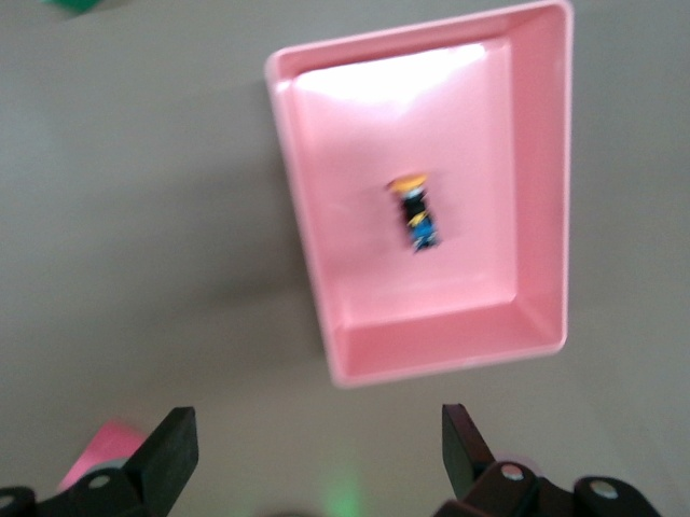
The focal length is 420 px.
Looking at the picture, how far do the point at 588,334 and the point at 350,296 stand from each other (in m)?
0.316

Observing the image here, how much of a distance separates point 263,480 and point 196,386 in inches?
7.43

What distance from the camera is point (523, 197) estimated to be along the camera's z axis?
45.7 cm

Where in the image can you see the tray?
(311, 257)

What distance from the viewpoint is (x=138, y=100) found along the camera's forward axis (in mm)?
427

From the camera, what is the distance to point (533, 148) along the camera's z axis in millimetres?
416

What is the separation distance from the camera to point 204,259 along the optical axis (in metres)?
0.490

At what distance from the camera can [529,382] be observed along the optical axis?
566 millimetres

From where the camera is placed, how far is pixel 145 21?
0.401m

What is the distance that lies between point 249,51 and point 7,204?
0.320 m

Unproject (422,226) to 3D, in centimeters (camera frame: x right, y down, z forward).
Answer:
(7.9, -3.6, 44.6)

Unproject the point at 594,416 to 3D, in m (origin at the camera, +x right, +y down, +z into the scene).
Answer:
(0.353, 0.224, 0.591)

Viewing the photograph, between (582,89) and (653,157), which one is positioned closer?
(582,89)

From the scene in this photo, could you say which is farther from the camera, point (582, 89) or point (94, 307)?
point (94, 307)

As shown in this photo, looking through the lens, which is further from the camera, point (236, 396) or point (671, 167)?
point (236, 396)

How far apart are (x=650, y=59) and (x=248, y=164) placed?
432 millimetres

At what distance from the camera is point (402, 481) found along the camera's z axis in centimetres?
62.5

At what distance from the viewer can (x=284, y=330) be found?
0.526 meters
